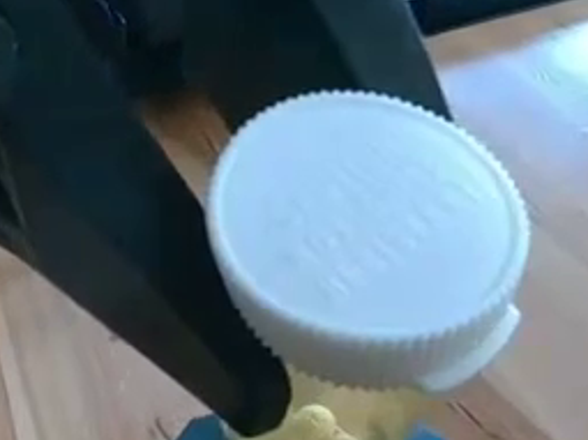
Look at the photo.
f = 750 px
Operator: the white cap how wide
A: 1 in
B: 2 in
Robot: A: 1 in
